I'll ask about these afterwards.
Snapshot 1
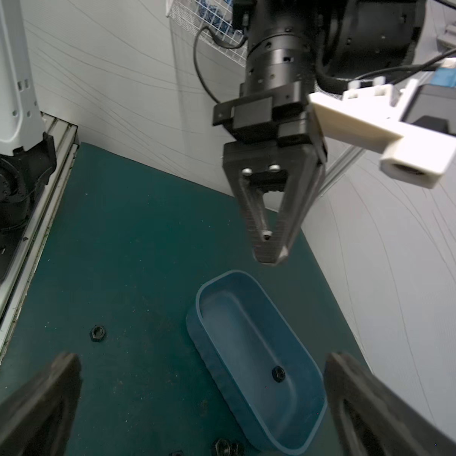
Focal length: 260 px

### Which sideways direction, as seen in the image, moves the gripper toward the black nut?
left

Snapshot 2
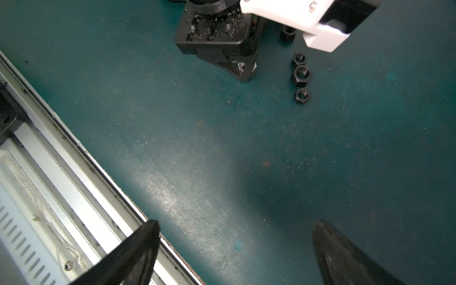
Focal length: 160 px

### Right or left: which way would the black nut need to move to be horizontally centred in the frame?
left

